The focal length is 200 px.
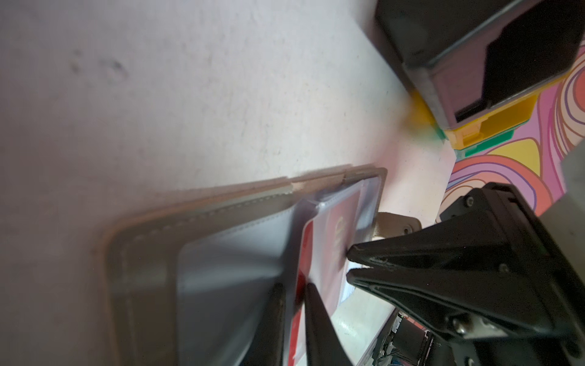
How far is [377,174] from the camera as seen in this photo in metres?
0.148

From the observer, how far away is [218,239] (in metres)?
0.064

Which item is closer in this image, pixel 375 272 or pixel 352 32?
pixel 352 32

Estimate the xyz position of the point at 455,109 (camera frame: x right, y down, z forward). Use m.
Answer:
(0.102, -0.042, 0.130)

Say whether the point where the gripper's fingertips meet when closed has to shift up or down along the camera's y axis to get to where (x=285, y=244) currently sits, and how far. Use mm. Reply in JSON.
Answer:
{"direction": "up", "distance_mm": 25}

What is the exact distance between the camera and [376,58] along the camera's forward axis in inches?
3.95

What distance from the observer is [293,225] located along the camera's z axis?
3.54 inches

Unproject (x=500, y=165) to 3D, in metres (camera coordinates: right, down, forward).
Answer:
(0.598, -0.039, 0.592)

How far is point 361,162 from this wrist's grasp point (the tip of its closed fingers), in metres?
0.081

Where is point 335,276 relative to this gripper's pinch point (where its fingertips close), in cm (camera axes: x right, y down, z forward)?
(2.7, 0.5, 3.3)

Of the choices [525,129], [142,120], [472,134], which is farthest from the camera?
[525,129]

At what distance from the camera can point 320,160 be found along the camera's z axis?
0.092 m

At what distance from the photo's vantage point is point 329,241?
10.7 centimetres

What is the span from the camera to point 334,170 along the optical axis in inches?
4.11

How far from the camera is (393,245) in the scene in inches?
4.68

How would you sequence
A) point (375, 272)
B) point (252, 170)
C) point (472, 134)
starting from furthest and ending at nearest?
point (472, 134)
point (375, 272)
point (252, 170)

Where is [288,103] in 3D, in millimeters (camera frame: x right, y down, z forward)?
(-2, -24, 68)

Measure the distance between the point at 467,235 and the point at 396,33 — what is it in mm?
103

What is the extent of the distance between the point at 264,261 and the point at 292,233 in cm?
1.6

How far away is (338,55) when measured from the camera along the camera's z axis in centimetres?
7.9

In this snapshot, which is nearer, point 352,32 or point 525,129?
point 352,32

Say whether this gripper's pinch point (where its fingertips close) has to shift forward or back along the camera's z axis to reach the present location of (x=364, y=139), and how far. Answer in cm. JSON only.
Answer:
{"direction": "forward", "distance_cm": 2.4}

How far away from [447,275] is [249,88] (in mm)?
121

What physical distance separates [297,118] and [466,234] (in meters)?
0.111

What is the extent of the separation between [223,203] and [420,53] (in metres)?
0.085

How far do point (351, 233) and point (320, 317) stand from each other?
0.065 meters

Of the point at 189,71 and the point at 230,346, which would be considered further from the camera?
the point at 230,346
